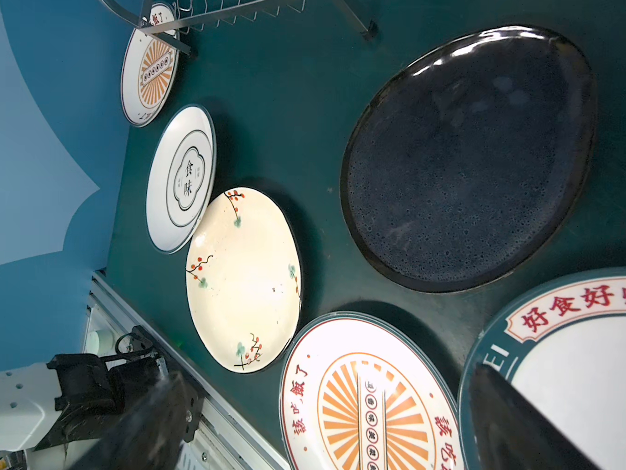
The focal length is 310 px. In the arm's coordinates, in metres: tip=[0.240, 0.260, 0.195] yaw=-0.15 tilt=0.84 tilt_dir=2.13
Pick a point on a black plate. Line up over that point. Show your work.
Black plate: pixel (470, 149)
Spot straight below the gripper: (456, 304)
Error right in the image ~ 0.019 m
Error up in the image ~ 0.109 m
Image right, in the arm's axes = (cos(yaw), sin(yaw)) = (cos(-0.15), sin(-0.15)) = (0.989, -0.149)
Image up, in the arm's axes = (-sin(yaw), cos(yaw)) = (0.149, 0.989)
Move = error right * image right + error up * image up = 0.019 * (0.989, -0.149) + 0.109 * (0.149, 0.989) = (0.035, 0.105) m
Target = tip + move = (0.240, 0.260) + (0.035, 0.105) = (0.275, 0.365) m
Length of the move = sqrt(0.035**2 + 0.105**2) = 0.111 m
Lined up before moving (within 0.02 m)? 0.111 >= 0.02, so no
